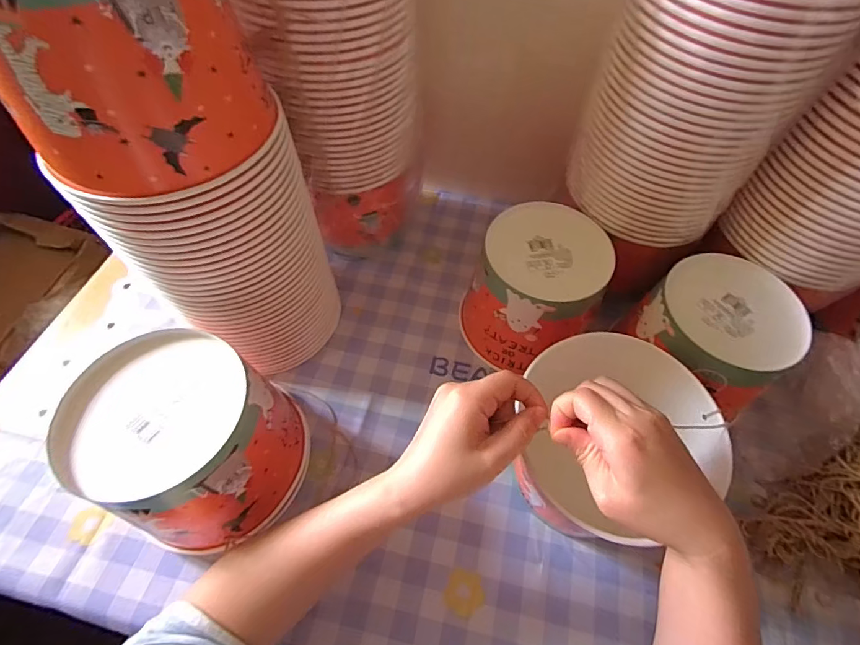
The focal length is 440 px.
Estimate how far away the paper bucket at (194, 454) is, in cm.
37.7
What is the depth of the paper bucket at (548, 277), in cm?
48.7
